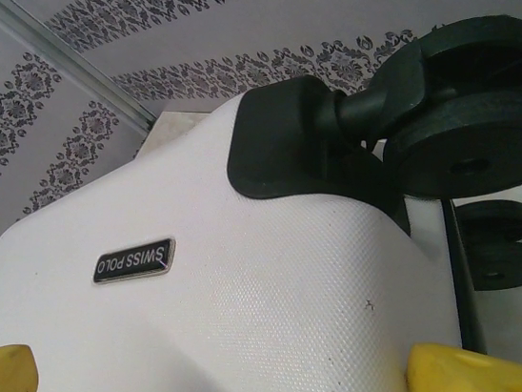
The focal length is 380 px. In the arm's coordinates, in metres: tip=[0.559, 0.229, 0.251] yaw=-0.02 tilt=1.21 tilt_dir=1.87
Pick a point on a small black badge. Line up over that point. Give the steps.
Small black badge: pixel (133, 260)
Going straight down, the gripper lands at: (255, 376)
Offset right in the image ≈ -0.057 m
Offset up in the image ≈ 0.057 m
Image right, in the arm's axes = (cos(yaw), sin(yaw)) = (cos(-0.02), sin(-0.02)) = (1.000, -0.020)
Image up, in the arm's axes = (-sin(yaw), cos(yaw)) = (0.020, 1.000)
Move = offset right × image right + offset up × image up = -0.057 × (1.000, -0.020) + 0.057 × (0.020, 1.000) = (-0.056, 0.058) m
Target = tip + move = (0.559, 0.229) + (-0.056, 0.058) = (0.503, 0.287) m
Length of the move = √((-0.056)² + 0.058²) = 0.081 m
Lined up before the move (within 0.02 m)? 0.081 ≥ 0.02, so no
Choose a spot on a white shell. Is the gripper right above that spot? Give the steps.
White shell: pixel (227, 332)
Going straight down, the gripper lands at: (255, 376)
Offset right in the image ≈ -0.009 m
Offset up in the image ≈ 0.015 m
Image right, in the arm's axes = (cos(yaw), sin(yaw)) = (cos(-0.02), sin(-0.02)) = (1.000, -0.020)
Image up, in the arm's axes = (-sin(yaw), cos(yaw)) = (0.020, 1.000)
Move = offset right × image right + offset up × image up = -0.009 × (1.000, -0.020) + 0.015 × (0.020, 1.000) = (-0.009, 0.015) m
Target = tip + move = (0.559, 0.229) + (-0.009, 0.015) = (0.550, 0.244) m
Length of the move = √((-0.009)² + 0.015²) = 0.017 m
Lined up (within 0.02 m)? 0.017 < 0.02, so yes
